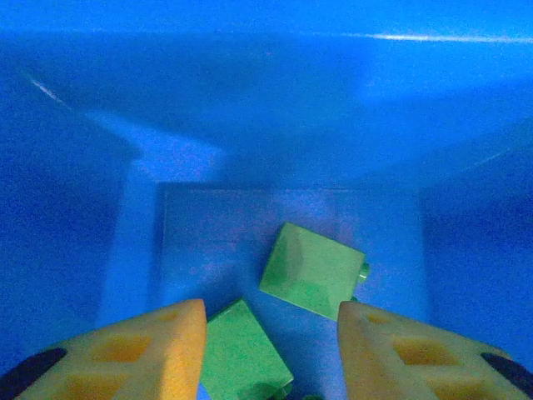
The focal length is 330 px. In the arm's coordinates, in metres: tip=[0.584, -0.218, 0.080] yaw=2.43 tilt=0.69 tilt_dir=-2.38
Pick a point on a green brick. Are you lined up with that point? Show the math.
Green brick: pixel (243, 367)
Going straight down, the gripper lands at: (261, 300)
Offset right in the picture: about -0.008 m
Offset up in the picture: about -0.025 m
Picture right, in the arm's axes = (cos(yaw), sin(yaw)) = (cos(2.43), sin(2.43)) = (-0.757, 0.653)
Picture up, in the arm's axes = (-sin(yaw), cos(yaw)) = (-0.653, -0.757)
Move = offset right * picture right + offset up * picture up = -0.008 * (-0.757, 0.653) + (-0.025) * (-0.653, -0.757) = (0.022, 0.014) m
Goal = tip + move = (0.584, -0.218) + (0.022, 0.014) = (0.606, -0.204) m
Length of the move = sqrt(0.022^2 + 0.014^2) = 0.026 m
Lined up (within 0.02 m)? 0.026 >= 0.02, so no
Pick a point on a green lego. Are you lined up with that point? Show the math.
Green lego: pixel (313, 272)
Going straight down, the gripper lands at: (261, 300)
Offset right in the picture: about 0.022 m
Offset up in the picture: about 0.013 m
Picture right, in the arm's axes = (cos(yaw), sin(yaw)) = (cos(2.43), sin(2.43)) = (-0.757, 0.653)
Picture up, in the arm's axes = (-sin(yaw), cos(yaw)) = (-0.653, -0.757)
Move = offset right * picture right + offset up * picture up = 0.022 * (-0.757, 0.653) + 0.013 * (-0.653, -0.757) = (-0.025, 0.005) m
Goal = tip + move = (0.584, -0.218) + (-0.025, 0.005) = (0.559, -0.213) m
Length of the move = sqrt((-0.025)^2 + 0.005^2) = 0.025 m
Lined up (within 0.02 m)? 0.025 >= 0.02, so no
